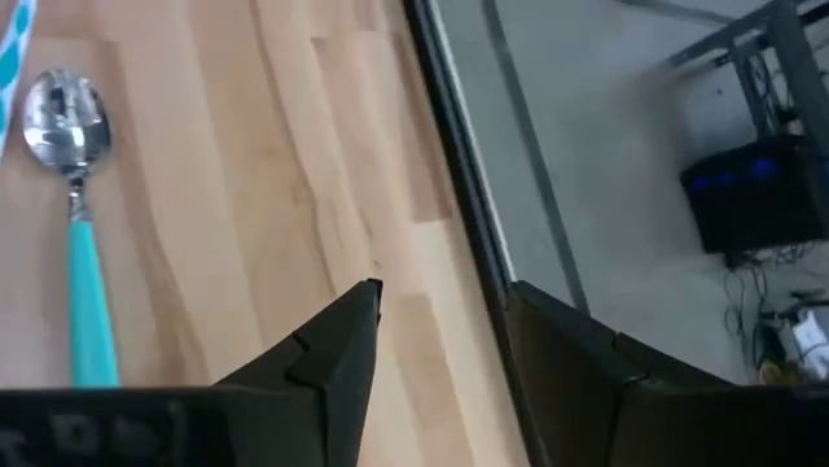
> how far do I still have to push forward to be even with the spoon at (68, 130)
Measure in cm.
approximately 13.7 centimeters
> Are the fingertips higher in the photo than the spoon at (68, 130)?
no
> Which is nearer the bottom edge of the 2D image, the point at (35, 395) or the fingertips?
the point at (35, 395)
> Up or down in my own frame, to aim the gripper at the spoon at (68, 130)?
up
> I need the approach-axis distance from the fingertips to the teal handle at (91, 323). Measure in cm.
approximately 9.2 centimeters
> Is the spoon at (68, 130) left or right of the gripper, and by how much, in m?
left 0.199 meters
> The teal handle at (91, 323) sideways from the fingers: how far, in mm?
left 179 millimeters
